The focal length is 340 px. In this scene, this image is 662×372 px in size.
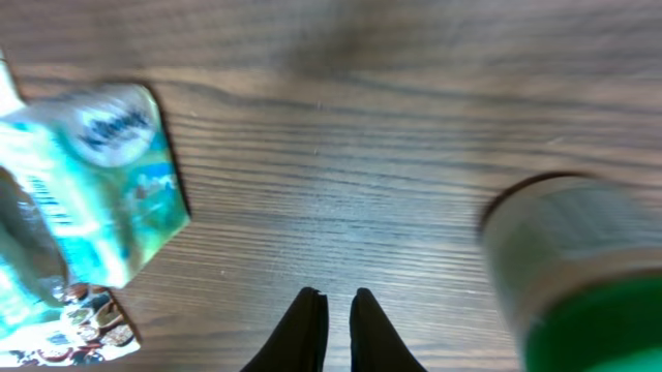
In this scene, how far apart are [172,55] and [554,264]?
166 millimetres

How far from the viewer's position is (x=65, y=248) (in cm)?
13.3

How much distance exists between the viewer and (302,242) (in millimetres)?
183

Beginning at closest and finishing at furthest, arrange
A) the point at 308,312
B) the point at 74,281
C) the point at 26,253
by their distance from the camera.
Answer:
the point at 308,312 < the point at 26,253 < the point at 74,281

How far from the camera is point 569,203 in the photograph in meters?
0.128

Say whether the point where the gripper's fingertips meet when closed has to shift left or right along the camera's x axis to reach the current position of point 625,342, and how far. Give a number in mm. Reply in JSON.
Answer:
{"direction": "right", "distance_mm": 75}

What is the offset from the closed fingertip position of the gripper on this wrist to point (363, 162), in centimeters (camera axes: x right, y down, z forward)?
(1.5, -4.5, 5.9)

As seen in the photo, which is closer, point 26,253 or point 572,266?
point 572,266

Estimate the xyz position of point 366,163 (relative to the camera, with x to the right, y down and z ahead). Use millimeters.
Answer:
(16, -11, 154)

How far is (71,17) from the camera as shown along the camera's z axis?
138 millimetres

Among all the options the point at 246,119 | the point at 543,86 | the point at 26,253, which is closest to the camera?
the point at 543,86

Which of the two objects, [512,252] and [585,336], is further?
[512,252]

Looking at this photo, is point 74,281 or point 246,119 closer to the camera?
point 246,119

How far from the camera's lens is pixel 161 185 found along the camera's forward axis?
155 mm

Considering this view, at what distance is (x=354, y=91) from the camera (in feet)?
0.455

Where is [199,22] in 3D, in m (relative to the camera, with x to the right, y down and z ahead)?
(-0.053, -0.066, 0.133)

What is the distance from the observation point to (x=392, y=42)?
12.8cm

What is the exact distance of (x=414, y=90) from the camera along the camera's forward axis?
13.5 centimetres

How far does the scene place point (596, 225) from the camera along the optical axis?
0.372 feet

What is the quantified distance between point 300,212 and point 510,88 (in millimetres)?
109

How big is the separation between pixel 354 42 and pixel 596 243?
0.356 ft

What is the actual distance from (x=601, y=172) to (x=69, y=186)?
0.209 meters

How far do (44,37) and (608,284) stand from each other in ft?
0.749

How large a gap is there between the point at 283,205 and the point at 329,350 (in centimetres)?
11.8

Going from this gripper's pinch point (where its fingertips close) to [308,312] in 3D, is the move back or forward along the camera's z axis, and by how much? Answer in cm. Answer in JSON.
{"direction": "back", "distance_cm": 1.9}

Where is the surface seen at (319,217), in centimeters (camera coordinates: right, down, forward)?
(-0.7, 1.6, 17.3)

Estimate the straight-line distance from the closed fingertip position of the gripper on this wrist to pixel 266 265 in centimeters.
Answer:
10.7
